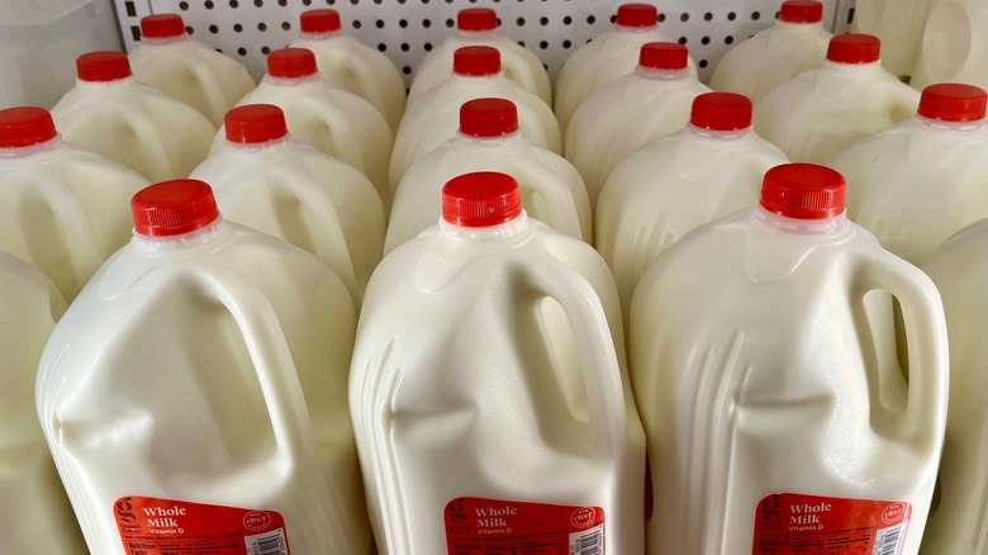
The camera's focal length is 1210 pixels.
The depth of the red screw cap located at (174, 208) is 0.57 m.
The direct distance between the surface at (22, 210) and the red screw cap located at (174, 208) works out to 0.16 m.
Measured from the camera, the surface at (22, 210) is 0.68 m away.
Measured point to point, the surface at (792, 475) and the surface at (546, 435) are 0.12 m apart.
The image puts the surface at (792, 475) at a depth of 0.57 m.
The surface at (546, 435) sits 0.58 m from the camera.
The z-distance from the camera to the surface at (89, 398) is 0.56 m.
